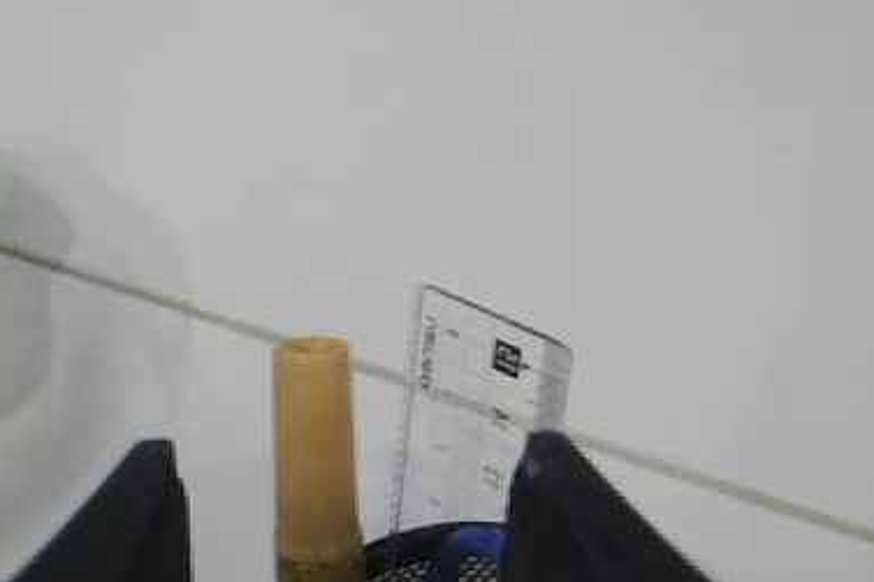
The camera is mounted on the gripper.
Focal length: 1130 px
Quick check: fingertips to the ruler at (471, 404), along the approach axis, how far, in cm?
5.9
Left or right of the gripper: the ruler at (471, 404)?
right
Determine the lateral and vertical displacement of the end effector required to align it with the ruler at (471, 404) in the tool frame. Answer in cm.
2.3 right and 3.1 down
